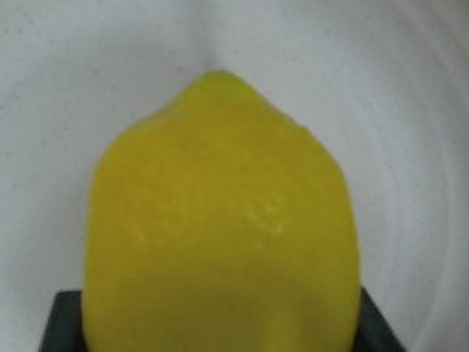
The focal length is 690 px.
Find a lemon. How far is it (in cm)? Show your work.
Pixel: (221, 291)
Endpoints: (86, 251), (356, 251)
Apparent size = 356 - 86 = 270 px
True size ≈ 5.1 cm
Depth = focal length · true size / apparent size = 690 · 5.1 / 270 = 13.0 cm
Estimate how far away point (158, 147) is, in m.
0.130
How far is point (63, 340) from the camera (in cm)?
13.1
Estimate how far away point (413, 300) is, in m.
0.182
